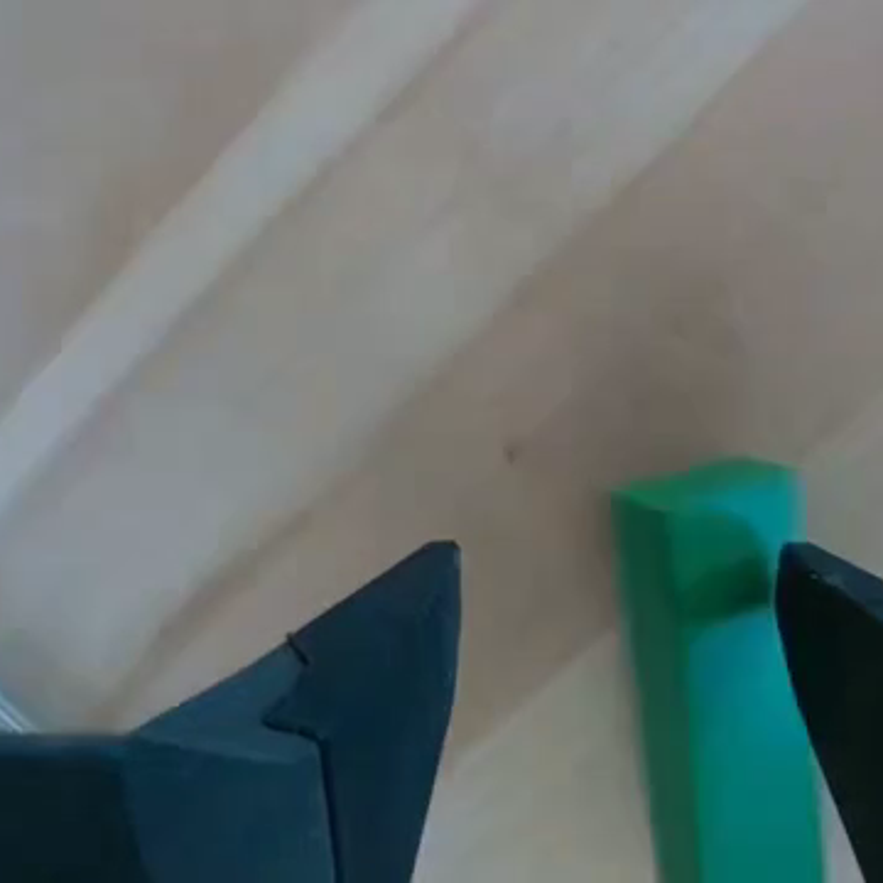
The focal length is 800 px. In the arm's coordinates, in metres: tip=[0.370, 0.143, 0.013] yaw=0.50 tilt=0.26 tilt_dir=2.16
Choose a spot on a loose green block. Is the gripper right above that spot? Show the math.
Loose green block: at (717, 663)
Spot straight below the gripper: (600, 535)
Gap right in the image ≈ 0.016 m
Gap up in the image ≈ -0.014 m
Image right, in the arm's axes = (cos(yaw), sin(yaw)) = (cos(0.50), sin(0.50)) = (0.878, 0.479)
Image up, in the arm's axes = (-sin(yaw), cos(yaw)) = (-0.479, 0.878)
Move = gap right × image right + gap up × image up = 0.016 × (0.878, 0.479) + (-0.014) × (-0.479, 0.878) = (0.021, -0.005) m
New position = tip + move = (0.370, 0.143) + (0.021, -0.005) = (0.391, 0.138) m
Length of the move = √(0.021² + (-0.005)²) = 0.022 m
Lined up (within 0.02 m)? 0.022 ≥ 0.02, so no
